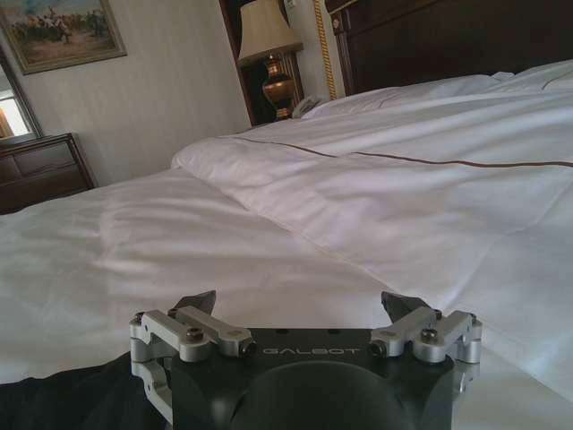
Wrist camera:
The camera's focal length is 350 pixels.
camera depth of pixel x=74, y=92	291 cm
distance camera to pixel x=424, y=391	10 cm
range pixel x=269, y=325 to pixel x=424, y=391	20 cm
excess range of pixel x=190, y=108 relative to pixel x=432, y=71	188 cm
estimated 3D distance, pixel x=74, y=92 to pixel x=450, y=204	337 cm
